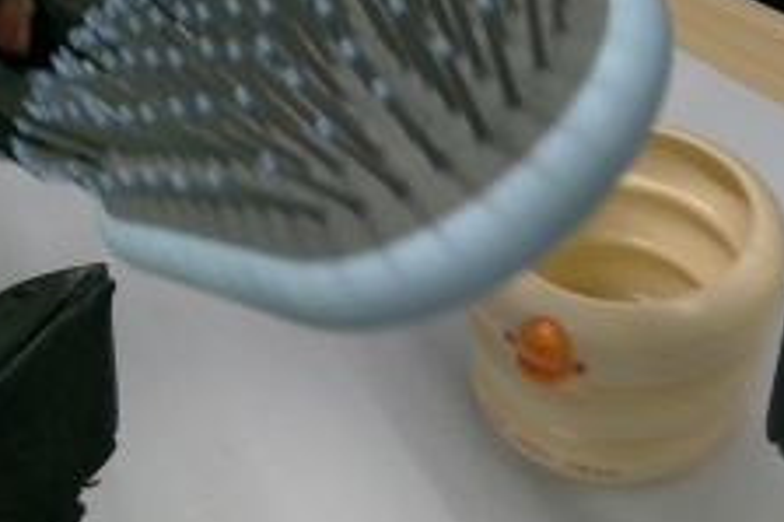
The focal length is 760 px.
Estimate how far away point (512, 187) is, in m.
0.087
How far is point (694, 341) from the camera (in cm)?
21.3
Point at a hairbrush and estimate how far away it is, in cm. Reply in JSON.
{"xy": [344, 106], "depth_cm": 9.8}
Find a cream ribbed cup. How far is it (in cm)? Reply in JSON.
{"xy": [621, 341], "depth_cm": 21.3}
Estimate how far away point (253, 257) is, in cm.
10.1
